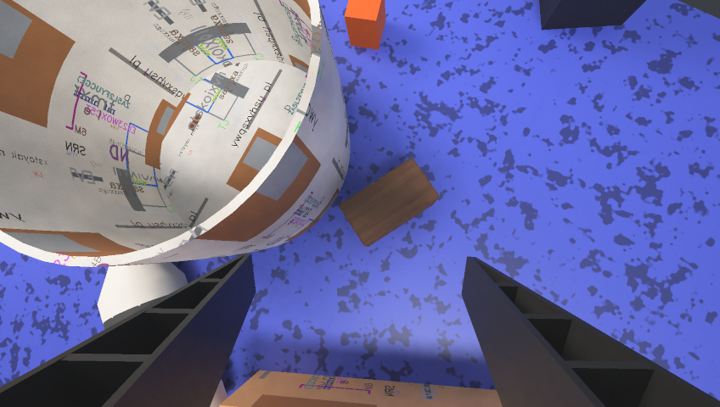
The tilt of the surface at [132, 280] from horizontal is 37°.
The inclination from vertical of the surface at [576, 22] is 0°.
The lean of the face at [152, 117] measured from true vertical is 5°.
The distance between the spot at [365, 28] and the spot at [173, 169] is 189 mm.
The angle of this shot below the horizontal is 79°.
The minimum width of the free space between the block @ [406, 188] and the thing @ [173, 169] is 10 mm.
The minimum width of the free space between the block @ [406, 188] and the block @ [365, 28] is 106 mm.
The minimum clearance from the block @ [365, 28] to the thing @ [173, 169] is 35 mm.
